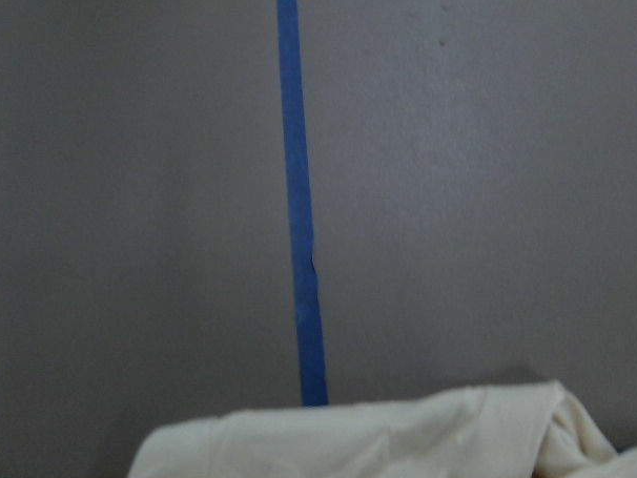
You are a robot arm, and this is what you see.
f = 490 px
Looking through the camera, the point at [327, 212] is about 8.2in away.
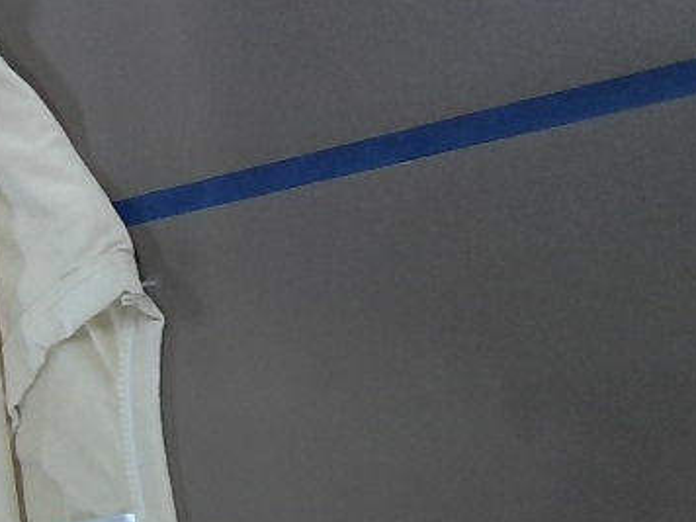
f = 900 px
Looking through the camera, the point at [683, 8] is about 10.4in away.
